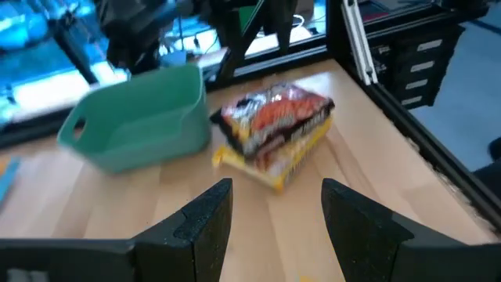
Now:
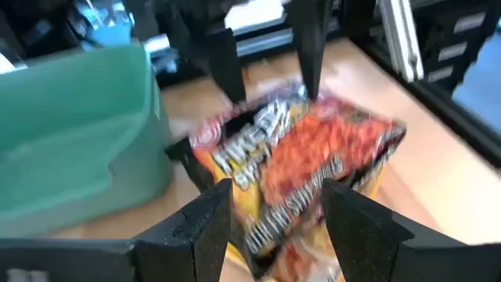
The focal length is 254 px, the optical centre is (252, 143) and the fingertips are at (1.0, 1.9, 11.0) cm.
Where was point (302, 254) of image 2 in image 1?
[270, 156]
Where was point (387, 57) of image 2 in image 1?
[355, 70]
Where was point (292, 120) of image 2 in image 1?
[271, 98]
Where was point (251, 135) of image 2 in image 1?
[251, 106]
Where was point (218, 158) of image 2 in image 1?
[234, 119]
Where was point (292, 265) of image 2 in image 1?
[265, 163]
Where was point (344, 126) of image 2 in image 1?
[297, 99]
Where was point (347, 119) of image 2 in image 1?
[299, 96]
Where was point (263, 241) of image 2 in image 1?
[249, 149]
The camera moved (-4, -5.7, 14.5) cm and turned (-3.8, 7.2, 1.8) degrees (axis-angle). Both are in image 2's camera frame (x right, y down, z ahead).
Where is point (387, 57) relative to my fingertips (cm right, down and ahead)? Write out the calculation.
Same point in image 1: (355, 70)
Lens distortion: small
With the camera's turn undone = (355, 70) rotated by (3.8, -7.2, -1.8) degrees = (319, 52)
Shift in x = 319 - 387 = -68 px
Pixels from centre = 319 - 252 = 67 px
Depth = (focal length * move right - pixels from centre * move ahead) / shift = (254 * (-4) - 67 * 14.5) / (-68) = (-1016 - 971.5) / (-68) = -1987.5 / (-68) = 29.2 cm
Right of the camera = (x - centre x) * depth / focal length = (387 - 252) * 29.2 / 254 = 15.5 cm
Down from the camera = (y - centre y) * depth / focal length = (57 - 143) * 29.2 / 254 = -9.9 cm
From the fingertips = (right, down, depth) - fingertips = (15.5, -9.9, 29.2) - (1.0, 1.9, 11.0) = (14.5, -11.8, 18.2) cm
Between the fingers? no
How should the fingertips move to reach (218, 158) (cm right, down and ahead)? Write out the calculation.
Same point in image 1: (234, 119)
Lens distortion: small
With the camera's turn undone = (234, 119) rotated by (3.8, -7.2, -1.8) degrees = (200, 102)
Shift in y = 102 - 158 = -56 px
Pixels from centre = 102 - 143 = -41 px
Depth = (focal length * move down - pixels from centre * move ahead) / shift = (254 * (-5.7) - (-41) * 14.5) / (-56) = (-1447.8 - (-594.5)) / (-56) = -853.3 / (-56) = 15.2 cm
Right of the camera = (x - centre x) * depth / focal length = (218 - 252) * 15.2 / 254 = -2.0 cm
Down from the camera = (y - centre y) * depth / focal length = (158 - 143) * 15.2 / 254 = 0.9 cm
From the fingertips = (right, down, depth) - fingertips = (-2.0, 0.9, 15.2) - (1.0, 1.9, 11.0) = (-3.0, -1.0, 4.2) cm
Between the fingers? no
